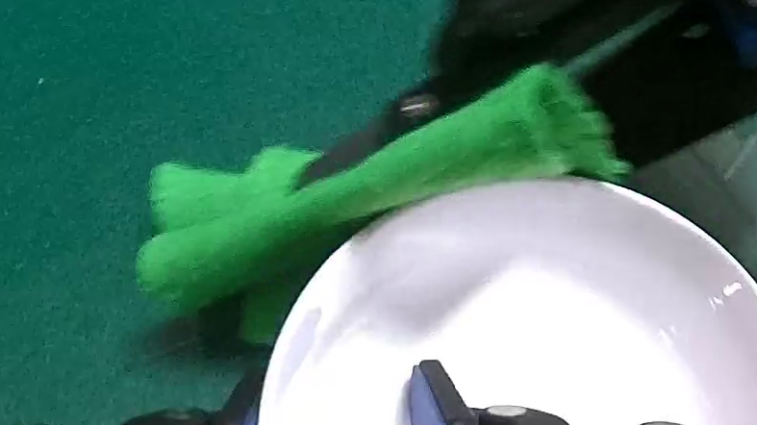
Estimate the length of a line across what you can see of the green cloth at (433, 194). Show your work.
Actual span ≈ 10.4 cm
Edges: (137, 272), (612, 148)
Span in the image = √((612 - 137)² + (272 - 148)²) = 491 px
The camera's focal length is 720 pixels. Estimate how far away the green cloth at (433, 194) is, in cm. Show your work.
Depth = focal length × actual span / span in the image = 720 × 10.4 / 491 = 15.3 cm
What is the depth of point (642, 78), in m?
0.155
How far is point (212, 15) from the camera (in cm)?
24.5
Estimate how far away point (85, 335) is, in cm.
18.1
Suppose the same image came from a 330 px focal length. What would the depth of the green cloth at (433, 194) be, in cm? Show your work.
Depth = focal length × actual span / span in the image = 330 × 10.4 / 491 = 7.0 cm
